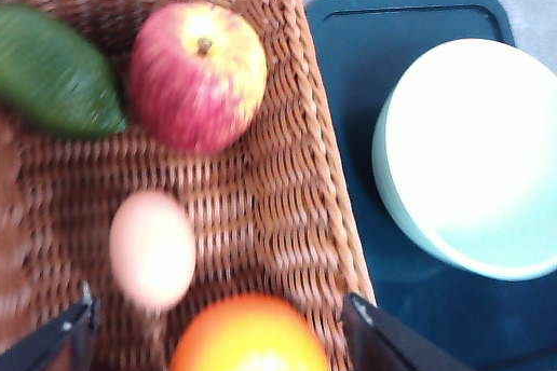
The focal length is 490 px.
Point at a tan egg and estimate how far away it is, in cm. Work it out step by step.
Position in the image: (152, 235)
Edges: (152, 191), (152, 308)
Size in pixels = 308 - 191 = 117 px
Actual size ≈ 5.9 cm
Distance from the camera = focal length × actual size / size in pixels = 490 × 5.9 / 117 = 24.7 cm
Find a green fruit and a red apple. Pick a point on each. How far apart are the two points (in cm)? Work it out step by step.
Green fruit: at (32, 60), depth ≈ 22.8 cm
Red apple: at (198, 68), depth ≈ 22.6 cm
Gap in the image plane ≈ 7.6 cm
Depth gap = 22.8 - 22.6 = 0.2 cm
Distance = √(gap in the image plane² + depth gap²) = √(7.6² + 0.2²) = 7.6 cm
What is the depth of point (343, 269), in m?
0.24
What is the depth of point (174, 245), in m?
0.24
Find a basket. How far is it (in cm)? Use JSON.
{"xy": [15, 204], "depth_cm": 26.0}
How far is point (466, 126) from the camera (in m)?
0.34
